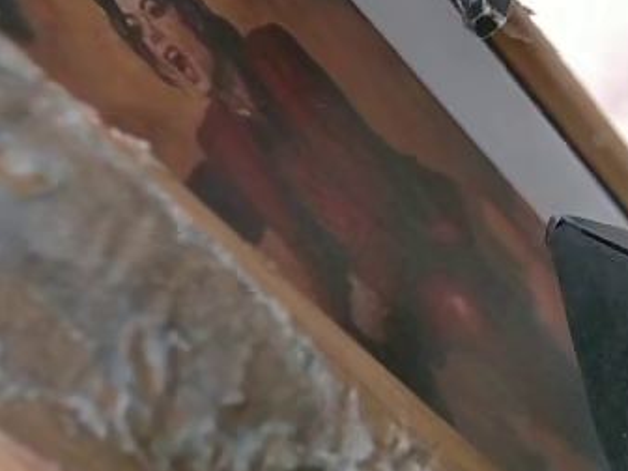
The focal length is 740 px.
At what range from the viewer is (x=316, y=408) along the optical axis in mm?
73

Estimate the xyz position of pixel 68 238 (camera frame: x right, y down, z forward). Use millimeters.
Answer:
(-20, 0, 61)

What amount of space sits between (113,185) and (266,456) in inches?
1.12

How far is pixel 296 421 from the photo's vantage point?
7.1 cm

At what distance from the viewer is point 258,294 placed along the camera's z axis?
72 mm

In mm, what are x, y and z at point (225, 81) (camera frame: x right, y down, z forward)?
(-12, -22, 103)

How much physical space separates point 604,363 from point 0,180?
67mm

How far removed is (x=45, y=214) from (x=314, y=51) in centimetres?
7.1

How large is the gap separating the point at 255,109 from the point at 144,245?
0.045 m

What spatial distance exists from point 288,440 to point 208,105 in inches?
1.89

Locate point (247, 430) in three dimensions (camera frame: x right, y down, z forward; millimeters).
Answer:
(-6, 18, 68)

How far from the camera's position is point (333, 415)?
0.074 meters

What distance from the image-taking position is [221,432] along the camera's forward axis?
0.066m

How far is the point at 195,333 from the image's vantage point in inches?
2.62

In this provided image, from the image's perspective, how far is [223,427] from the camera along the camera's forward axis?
6.7 cm

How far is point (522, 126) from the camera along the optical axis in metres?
0.156

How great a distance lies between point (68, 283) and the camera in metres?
0.060

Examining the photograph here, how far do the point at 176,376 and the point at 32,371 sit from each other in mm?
12
